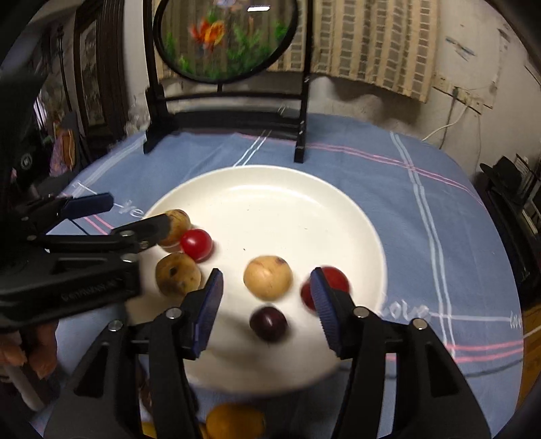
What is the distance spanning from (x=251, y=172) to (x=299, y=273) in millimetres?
145

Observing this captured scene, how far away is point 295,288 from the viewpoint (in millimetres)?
184

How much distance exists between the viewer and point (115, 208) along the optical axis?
0.864ft

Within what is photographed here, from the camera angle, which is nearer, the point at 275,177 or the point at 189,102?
the point at 275,177

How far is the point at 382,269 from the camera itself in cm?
16.3

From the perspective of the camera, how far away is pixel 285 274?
0.168 metres

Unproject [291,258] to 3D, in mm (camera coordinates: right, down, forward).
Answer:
(24, 39, 206)

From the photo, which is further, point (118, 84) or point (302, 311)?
point (118, 84)

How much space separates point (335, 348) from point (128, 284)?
92mm

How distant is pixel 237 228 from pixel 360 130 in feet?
1.293

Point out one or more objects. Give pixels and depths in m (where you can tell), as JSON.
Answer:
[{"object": "pale fruit", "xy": [268, 278], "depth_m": 0.166}, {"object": "red fruit", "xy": [335, 280], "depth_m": 0.149}, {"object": "dark plum", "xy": [269, 323], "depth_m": 0.138}, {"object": "round goldfish panel", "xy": [227, 37]}, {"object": "white plate", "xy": [271, 196], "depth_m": 0.261}]

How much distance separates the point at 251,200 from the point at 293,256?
94mm

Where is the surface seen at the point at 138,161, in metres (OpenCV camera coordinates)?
(-0.271, -0.123, 0.362)

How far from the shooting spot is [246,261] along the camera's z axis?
20.6 centimetres

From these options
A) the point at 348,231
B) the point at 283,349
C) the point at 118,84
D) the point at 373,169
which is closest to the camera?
the point at 283,349

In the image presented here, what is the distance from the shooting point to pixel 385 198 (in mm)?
269

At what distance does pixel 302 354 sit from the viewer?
13.6 centimetres

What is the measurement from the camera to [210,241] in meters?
0.200
